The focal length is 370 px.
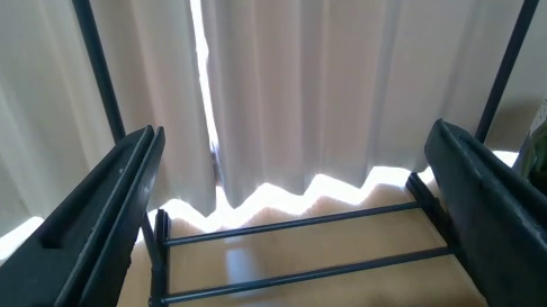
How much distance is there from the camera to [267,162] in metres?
1.009

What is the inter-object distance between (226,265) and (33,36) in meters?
0.652

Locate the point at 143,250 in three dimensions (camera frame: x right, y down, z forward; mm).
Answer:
(-339, 250, 953)

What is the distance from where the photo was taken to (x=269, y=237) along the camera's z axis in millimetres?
975

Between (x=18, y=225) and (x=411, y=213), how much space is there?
1.087 meters

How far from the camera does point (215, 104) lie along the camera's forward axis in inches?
33.16

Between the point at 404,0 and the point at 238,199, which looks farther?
the point at 238,199

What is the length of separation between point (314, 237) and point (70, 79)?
689mm

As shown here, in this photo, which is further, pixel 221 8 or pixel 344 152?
pixel 344 152

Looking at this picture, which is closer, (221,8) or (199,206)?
(221,8)

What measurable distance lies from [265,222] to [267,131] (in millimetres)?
256

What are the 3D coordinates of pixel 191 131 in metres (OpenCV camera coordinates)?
(-0.195, -0.056, 0.874)

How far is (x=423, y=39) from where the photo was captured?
865 mm

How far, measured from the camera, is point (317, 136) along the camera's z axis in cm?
97.6

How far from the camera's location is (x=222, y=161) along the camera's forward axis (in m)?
0.943

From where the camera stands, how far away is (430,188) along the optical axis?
3.578ft

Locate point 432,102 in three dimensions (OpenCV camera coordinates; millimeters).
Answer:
(420, -136, 981)

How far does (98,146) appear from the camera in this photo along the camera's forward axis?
0.881m

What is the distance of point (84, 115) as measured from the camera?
0.829 metres

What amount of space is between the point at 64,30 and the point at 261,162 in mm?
543

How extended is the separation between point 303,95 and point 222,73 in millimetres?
200
